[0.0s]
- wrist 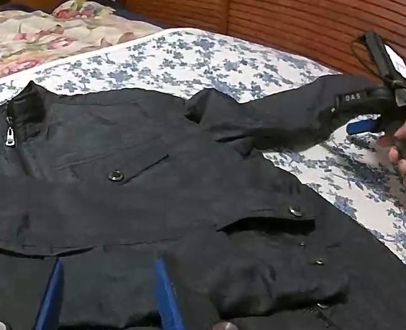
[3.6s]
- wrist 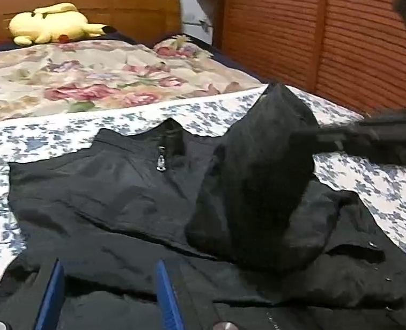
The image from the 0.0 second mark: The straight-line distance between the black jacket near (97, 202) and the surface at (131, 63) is 0.474 m.
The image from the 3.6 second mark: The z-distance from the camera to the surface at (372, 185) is 0.608 m.
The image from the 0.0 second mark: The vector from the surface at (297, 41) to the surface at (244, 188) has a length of 0.751 m.
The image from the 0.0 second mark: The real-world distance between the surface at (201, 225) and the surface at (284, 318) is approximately 0.103 m.
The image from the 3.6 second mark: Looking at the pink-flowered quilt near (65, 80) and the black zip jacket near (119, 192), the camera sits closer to the black zip jacket.
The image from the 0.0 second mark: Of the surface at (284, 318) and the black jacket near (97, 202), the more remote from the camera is the black jacket near (97, 202).
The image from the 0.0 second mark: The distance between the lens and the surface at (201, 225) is 0.275 m.
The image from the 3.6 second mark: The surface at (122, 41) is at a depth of 1.569 m.
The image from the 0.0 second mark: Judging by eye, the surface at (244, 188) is 0.341 m from the camera.
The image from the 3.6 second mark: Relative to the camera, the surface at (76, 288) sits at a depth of 0.278 m.
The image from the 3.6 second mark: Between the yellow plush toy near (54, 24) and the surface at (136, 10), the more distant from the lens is the surface at (136, 10).
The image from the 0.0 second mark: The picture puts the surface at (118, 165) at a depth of 0.363 m.
